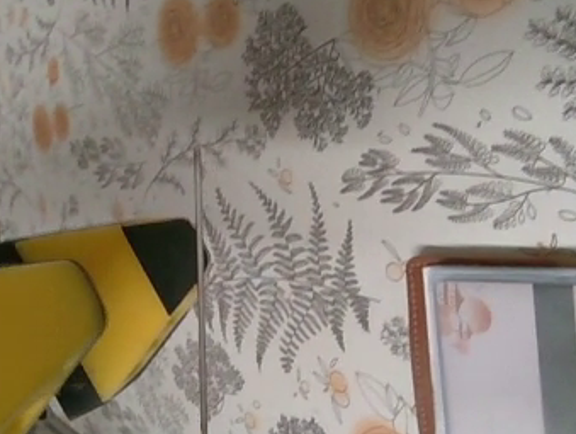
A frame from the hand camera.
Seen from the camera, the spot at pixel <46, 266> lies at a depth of 12.3 cm.
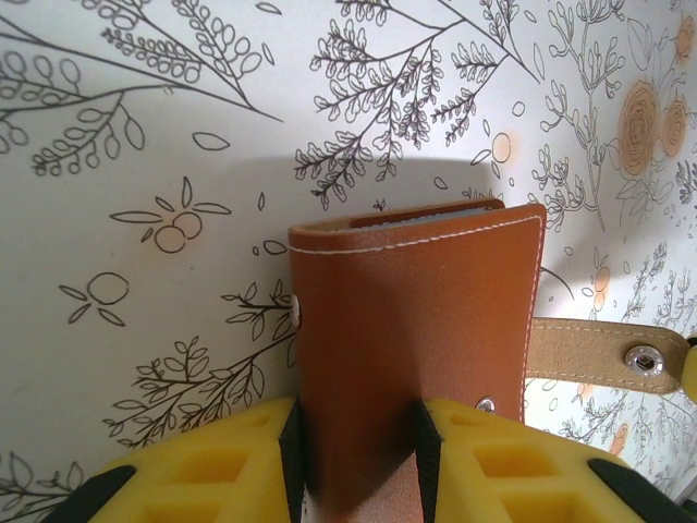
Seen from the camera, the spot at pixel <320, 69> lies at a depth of 8.7 cm.
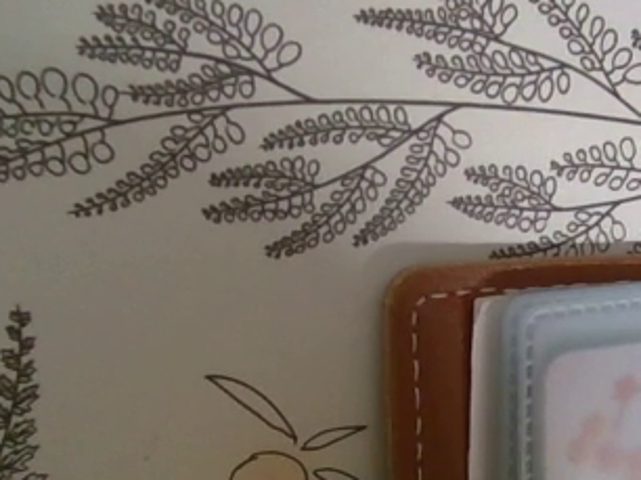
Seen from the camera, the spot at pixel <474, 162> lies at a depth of 9.1 cm.
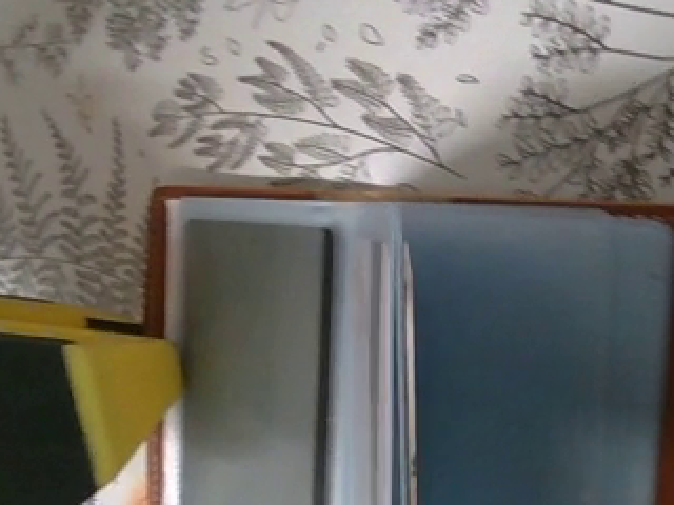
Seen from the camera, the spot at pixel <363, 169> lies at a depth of 19.1 cm.
